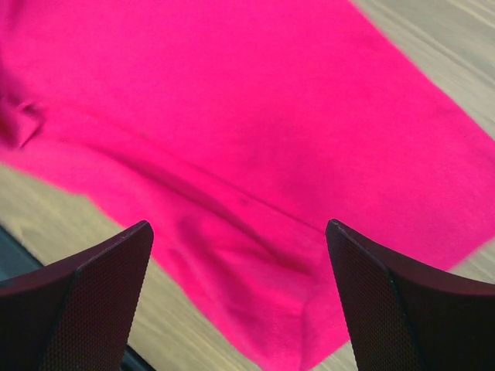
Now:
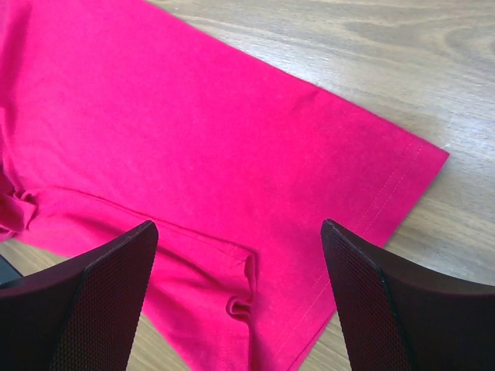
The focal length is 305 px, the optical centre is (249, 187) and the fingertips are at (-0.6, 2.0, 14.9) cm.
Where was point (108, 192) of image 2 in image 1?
[159, 134]
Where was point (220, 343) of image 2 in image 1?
[272, 319]
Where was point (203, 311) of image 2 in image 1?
[259, 286]
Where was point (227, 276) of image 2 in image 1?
[298, 257]
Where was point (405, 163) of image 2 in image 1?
out of view
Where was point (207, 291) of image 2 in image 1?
[270, 267]
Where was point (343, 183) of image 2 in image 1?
[448, 199]
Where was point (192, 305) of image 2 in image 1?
[250, 279]
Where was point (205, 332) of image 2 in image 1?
[256, 307]
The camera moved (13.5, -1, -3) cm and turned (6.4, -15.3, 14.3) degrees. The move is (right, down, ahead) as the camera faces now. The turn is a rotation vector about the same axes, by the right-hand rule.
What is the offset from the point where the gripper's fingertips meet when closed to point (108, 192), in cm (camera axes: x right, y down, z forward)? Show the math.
Same point in image 1: (159, 134)
Lens distortion: small
Corrected for the turn = (159, 134) rotated by (-6.4, 15.3, -14.3) degrees = (237, 183)
Disparity in x = 237 − 108 = 129 px
Pixels from centre = 237 − 249 = -12 px
Depth = (focal length × move right − pixels from centre × move ahead) ÷ disparity = (305 × 13.5 − (-12) × (-3)) ÷ 129 = (4117.5 − 36) ÷ 129 = 4081.5 ÷ 129 = 31.6 cm
Right of the camera = (x − centre x) × depth ÷ focal length = (108 − 249) × 31.6 ÷ 305 = -14.6 cm
Down from the camera = (y − centre y) × depth ÷ focal length = (192 − 187) × 31.6 ÷ 305 = 0.5 cm
Offset = (right, down, depth) − fingertips = (-14.6, 0.5, 31.6) − (-0.6, 2.0, 14.9) = (-14.0, -1.5, 16.7) cm
Is that point where the fingertips would close? no
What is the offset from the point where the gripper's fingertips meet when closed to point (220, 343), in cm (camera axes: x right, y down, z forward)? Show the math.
Same point in image 1: (272, 319)
Lens distortion: small
Corrected for the turn = (272, 319) rotated by (-6.4, 15.3, -14.3) degrees = (403, 351)
Disparity in x = 403 − 220 = 183 px
Pixels from centre = 403 − 249 = 154 px
Depth = (focal length × move right − pixels from centre × move ahead) ÷ disparity = (305 × 13.5 − 154 × (-3)) ÷ 183 = (4117.5 − (-462)) ÷ 183 = 4579.5 ÷ 183 = 25.0 cm
Right of the camera ≈ -2.4 cm
Down from the camera ≈ 13.0 cm
Offset = (right, down, depth) − fingertips = (-2.4, 13.0, 25.0) − (-0.6, 2.0, 14.9) = (-1.8, 11.0, 10.1) cm
Is that point where the fingertips would close? no
